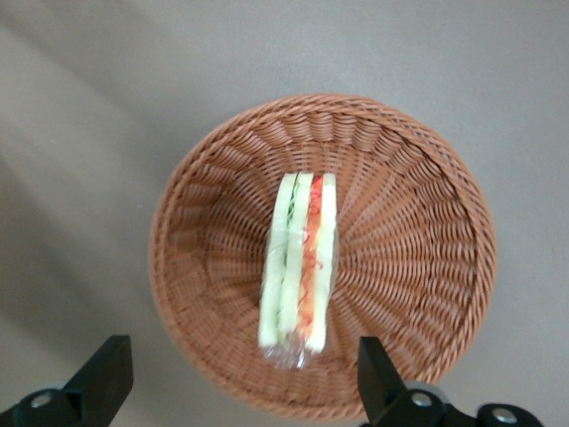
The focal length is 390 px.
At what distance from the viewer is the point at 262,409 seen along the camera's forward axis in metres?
0.36

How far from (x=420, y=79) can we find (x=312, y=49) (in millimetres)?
100

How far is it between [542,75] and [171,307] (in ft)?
1.27

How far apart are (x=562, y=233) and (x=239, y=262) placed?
30.7 cm

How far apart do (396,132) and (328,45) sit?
0.11 meters

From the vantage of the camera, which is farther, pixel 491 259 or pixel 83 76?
pixel 83 76

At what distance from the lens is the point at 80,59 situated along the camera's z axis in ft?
1.16

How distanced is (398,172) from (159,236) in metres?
0.22

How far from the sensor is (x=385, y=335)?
1.223 ft

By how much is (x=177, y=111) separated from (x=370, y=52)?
184 mm

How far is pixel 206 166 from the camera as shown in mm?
324

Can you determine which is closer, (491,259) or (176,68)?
(491,259)

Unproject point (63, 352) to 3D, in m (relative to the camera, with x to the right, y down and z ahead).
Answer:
(-0.245, 0.153, 0.416)

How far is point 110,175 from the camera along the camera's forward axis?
1.231 ft

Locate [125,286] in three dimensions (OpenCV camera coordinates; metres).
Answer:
(-0.166, 0.076, 0.397)

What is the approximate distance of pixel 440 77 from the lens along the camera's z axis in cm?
34.4

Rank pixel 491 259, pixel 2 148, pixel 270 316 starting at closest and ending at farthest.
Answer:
pixel 270 316 < pixel 491 259 < pixel 2 148

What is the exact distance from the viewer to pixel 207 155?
0.31 m

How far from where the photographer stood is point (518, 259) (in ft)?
1.22

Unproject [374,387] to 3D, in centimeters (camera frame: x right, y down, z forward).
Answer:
(2.9, 5.5, 12.1)

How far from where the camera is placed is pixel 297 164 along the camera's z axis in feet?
1.16

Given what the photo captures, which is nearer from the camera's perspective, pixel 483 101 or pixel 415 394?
pixel 415 394

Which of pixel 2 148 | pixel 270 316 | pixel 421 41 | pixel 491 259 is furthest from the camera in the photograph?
pixel 2 148
